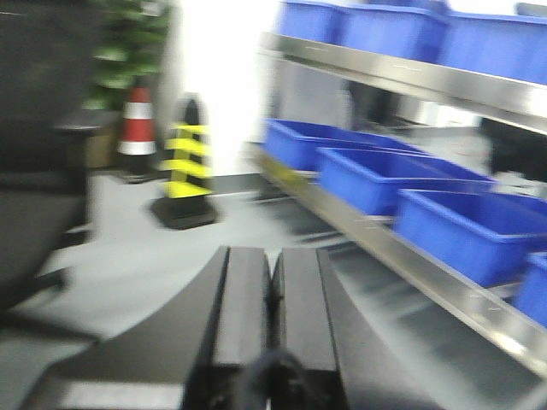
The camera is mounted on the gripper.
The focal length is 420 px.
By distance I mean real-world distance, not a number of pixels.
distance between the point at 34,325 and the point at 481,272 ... 134.7 centimetres.
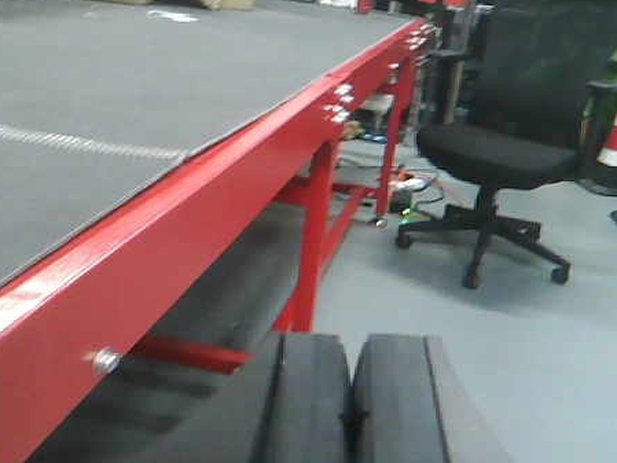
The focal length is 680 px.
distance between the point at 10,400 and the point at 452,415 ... 32.6 centimetres.
